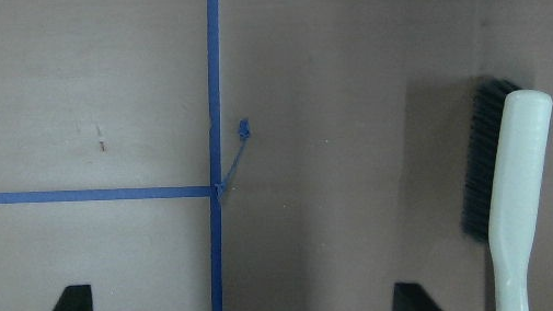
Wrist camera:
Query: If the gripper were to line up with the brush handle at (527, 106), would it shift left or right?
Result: Right.
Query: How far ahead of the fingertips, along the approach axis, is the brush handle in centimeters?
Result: 25.5 cm.
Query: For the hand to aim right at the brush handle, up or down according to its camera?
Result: Up.
